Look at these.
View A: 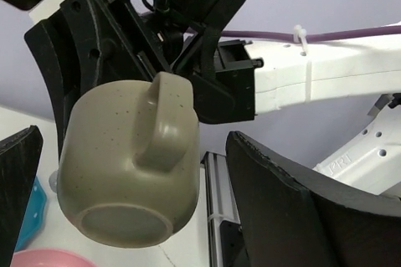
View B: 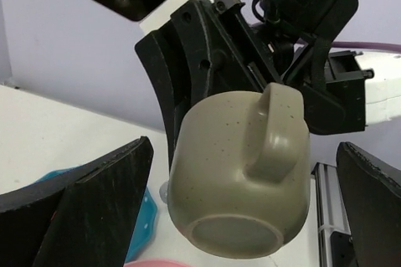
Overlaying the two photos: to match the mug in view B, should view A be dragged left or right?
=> right
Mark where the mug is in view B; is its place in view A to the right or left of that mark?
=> left
